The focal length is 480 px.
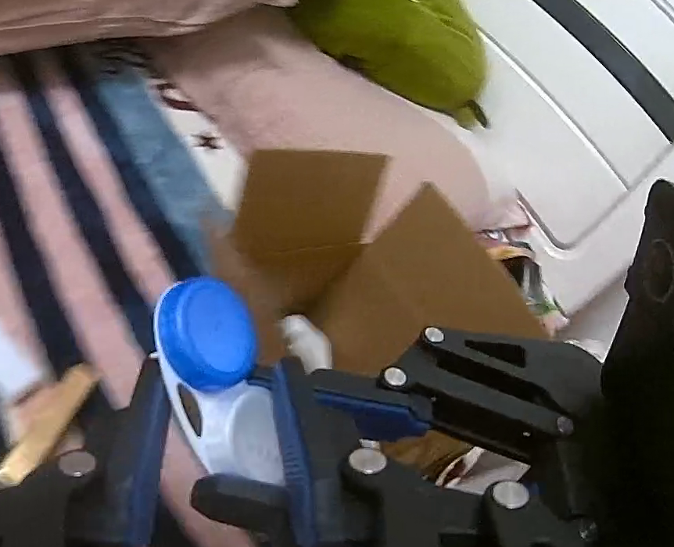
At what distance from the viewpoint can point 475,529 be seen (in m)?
0.075

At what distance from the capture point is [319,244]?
12.95 inches

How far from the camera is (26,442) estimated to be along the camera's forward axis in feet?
0.715

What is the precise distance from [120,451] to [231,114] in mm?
505

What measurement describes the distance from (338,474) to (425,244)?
0.889ft

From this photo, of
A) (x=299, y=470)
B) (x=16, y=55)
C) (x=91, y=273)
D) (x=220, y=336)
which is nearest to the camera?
(x=299, y=470)

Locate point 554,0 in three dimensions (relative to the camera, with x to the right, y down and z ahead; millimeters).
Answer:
(402, -442, 664)

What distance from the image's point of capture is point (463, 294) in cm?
33.0

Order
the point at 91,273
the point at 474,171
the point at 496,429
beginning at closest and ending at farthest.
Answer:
the point at 496,429
the point at 91,273
the point at 474,171

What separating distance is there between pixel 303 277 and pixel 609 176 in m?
0.597

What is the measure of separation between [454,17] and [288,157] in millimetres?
556

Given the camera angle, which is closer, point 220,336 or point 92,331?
point 220,336

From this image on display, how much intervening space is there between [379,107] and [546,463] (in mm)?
566

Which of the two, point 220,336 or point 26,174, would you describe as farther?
point 26,174

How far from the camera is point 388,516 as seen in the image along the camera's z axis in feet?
0.235

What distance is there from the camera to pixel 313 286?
376 millimetres

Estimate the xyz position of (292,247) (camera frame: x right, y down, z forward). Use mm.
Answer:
(-28, -17, 309)

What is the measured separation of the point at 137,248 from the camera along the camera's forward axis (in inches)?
14.56

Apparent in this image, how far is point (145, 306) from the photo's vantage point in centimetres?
34.2

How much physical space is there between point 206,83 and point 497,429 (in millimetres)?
526

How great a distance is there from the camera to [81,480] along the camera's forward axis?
2.72 inches

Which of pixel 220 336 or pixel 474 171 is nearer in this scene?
pixel 220 336

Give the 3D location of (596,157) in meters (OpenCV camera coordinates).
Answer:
(0.434, -0.175, 0.687)
